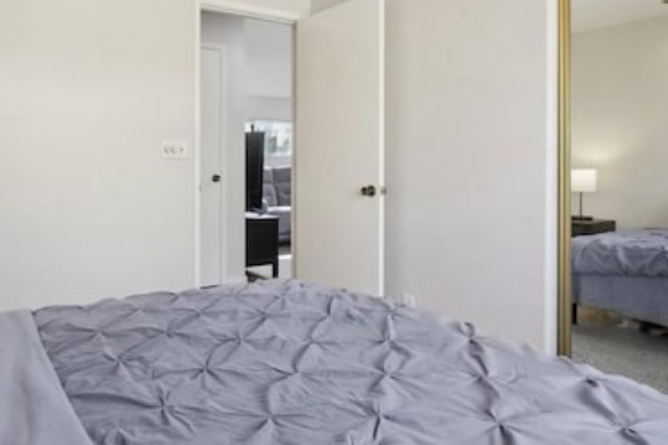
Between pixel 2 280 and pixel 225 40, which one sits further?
pixel 225 40

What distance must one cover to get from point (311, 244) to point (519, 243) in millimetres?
1458

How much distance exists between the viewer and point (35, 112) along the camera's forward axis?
2709mm

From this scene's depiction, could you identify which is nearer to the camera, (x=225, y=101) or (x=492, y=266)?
(x=492, y=266)

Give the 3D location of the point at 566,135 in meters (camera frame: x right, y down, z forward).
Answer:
(1.02, -0.40, 2.64)

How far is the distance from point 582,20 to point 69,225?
9.02 ft

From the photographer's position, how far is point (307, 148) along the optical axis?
12.4 ft

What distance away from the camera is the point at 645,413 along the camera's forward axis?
43.2 inches

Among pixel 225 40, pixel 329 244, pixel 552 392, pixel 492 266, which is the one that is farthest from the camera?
pixel 225 40

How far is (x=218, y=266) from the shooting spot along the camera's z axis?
4781mm

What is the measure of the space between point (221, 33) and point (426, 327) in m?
3.83

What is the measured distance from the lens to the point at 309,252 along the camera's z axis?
385cm

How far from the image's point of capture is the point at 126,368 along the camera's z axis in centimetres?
121

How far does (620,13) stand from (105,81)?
101 inches

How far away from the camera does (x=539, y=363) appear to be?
1.35 m

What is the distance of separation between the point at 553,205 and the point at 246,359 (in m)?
1.87

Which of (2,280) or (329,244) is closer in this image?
(2,280)

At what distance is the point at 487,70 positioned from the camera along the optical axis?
112 inches

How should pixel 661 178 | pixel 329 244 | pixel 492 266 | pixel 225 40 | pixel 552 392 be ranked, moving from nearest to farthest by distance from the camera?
pixel 552 392, pixel 661 178, pixel 492 266, pixel 329 244, pixel 225 40

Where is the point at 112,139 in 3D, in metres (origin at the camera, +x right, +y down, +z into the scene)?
(-1.30, -0.49, 3.01)

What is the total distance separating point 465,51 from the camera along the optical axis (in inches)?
116

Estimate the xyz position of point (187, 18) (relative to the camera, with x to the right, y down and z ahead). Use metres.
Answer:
(-0.93, -1.29, 3.25)

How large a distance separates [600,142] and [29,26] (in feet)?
9.43
